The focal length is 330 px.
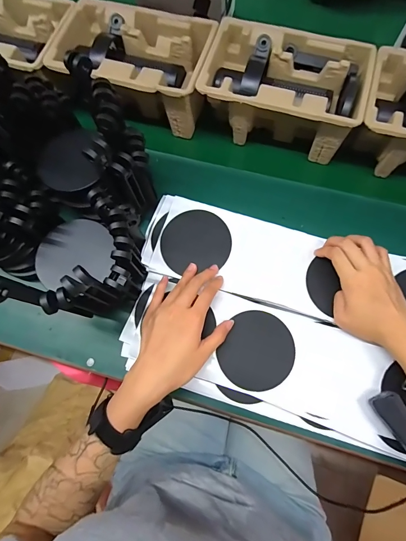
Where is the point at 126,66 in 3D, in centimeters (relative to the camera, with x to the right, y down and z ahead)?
(-10.9, -28.9, 45.9)

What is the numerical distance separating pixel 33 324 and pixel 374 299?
447 millimetres

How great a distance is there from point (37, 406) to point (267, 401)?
0.965 m

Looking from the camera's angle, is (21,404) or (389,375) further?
(21,404)

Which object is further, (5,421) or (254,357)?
(5,421)

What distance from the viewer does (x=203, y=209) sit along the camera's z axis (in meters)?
0.455

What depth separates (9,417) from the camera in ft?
3.704

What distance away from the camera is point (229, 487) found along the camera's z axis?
426 millimetres

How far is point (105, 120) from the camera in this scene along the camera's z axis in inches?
13.96

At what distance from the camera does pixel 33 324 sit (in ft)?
1.530

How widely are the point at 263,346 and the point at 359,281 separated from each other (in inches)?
5.43

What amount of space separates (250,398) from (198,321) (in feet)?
0.436

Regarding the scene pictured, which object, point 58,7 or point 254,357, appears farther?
point 58,7

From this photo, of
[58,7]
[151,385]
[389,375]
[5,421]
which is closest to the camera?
[151,385]

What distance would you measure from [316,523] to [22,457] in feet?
2.154

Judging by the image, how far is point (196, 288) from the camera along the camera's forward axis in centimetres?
39.5

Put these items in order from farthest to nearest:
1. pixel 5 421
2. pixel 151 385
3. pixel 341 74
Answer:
pixel 5 421
pixel 341 74
pixel 151 385

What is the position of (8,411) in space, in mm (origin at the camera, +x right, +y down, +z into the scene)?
(-660, 477, 1130)

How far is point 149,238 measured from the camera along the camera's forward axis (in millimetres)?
453

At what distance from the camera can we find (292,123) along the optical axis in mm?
506

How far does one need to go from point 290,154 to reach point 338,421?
0.403 meters

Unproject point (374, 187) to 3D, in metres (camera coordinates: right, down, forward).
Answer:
(0.280, -0.135, 0.525)

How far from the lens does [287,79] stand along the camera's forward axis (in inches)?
18.94
